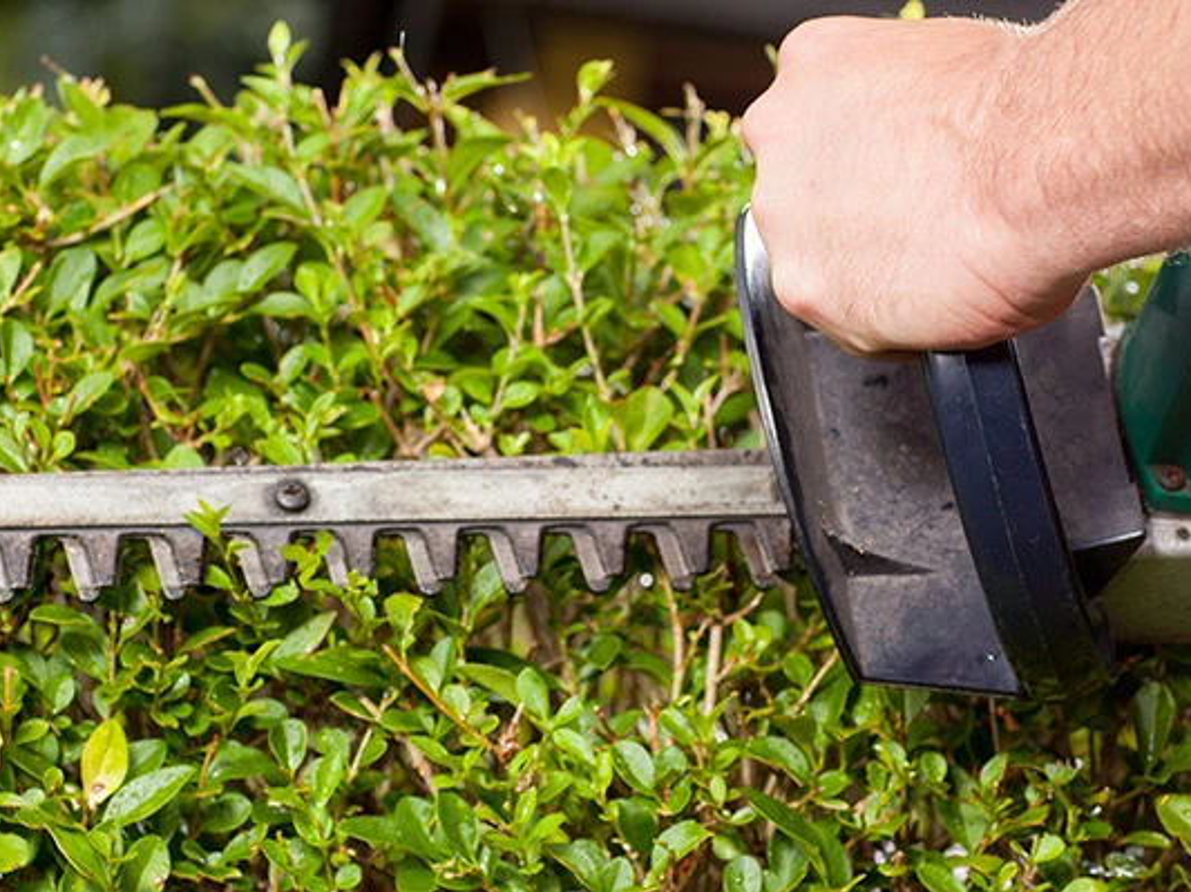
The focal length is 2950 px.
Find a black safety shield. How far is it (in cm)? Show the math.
Position in the image: (950, 497)
Endpoints: (740, 229), (1107, 671)
Size in pixels = √((1107 - 740)² + (671 - 229)²) = 575 px
Actual size ≈ 15.0 cm
Depth = focal length · actual size / size in pixels = 2950 · 15.0 / 575 = 77.0 cm
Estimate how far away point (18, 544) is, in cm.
79.2
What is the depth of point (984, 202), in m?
0.675
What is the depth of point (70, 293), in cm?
87.2
